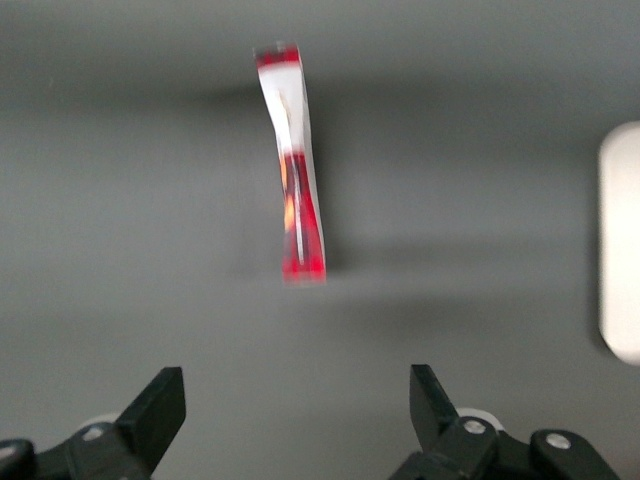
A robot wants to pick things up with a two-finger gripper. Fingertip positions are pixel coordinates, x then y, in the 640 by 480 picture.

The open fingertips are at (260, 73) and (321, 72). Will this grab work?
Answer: No

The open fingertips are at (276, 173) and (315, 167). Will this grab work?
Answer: Yes

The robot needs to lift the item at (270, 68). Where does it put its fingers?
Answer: [[272, 174], [320, 168]]

